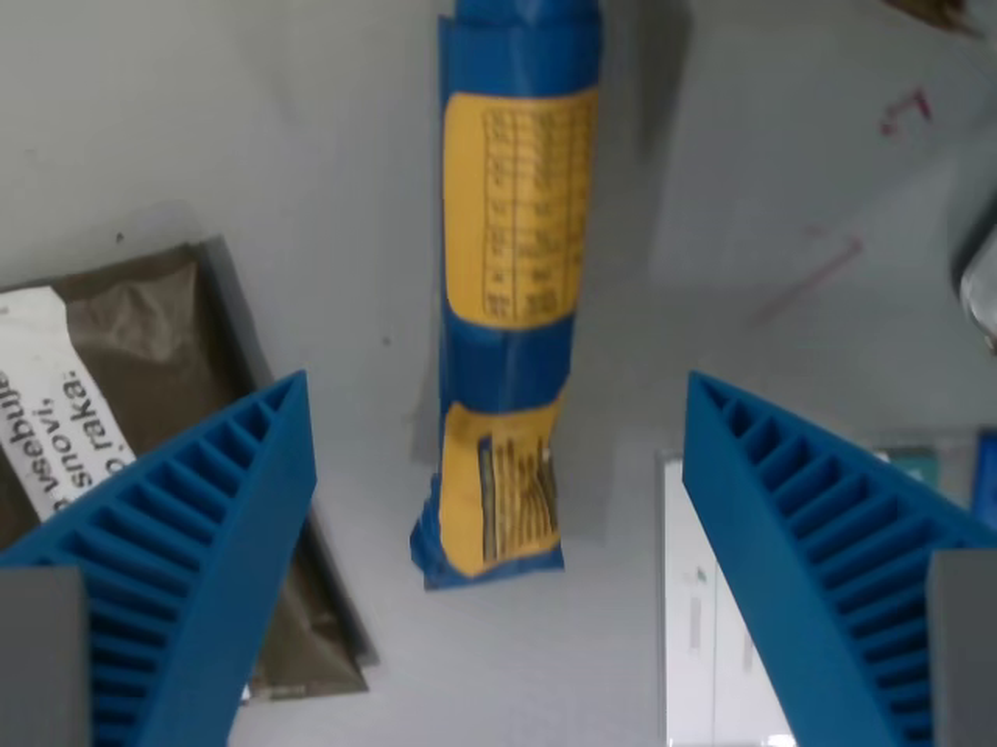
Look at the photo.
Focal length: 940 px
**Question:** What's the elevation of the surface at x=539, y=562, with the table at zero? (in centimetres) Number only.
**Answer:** 2.1

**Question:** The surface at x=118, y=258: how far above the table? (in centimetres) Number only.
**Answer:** 0.0

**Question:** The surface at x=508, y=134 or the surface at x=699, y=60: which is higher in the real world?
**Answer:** surface at x=508, y=134

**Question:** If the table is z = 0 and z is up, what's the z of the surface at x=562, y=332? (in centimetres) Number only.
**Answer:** 2.8

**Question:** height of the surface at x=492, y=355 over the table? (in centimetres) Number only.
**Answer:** 3.4

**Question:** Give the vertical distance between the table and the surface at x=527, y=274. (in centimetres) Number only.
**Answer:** 3.5

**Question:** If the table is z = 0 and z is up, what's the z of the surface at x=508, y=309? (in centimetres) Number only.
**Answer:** 3.5

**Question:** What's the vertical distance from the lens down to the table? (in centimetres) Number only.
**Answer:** 22.9

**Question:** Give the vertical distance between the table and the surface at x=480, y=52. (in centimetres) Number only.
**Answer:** 2.9

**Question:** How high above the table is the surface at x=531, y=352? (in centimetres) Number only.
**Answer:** 3.3

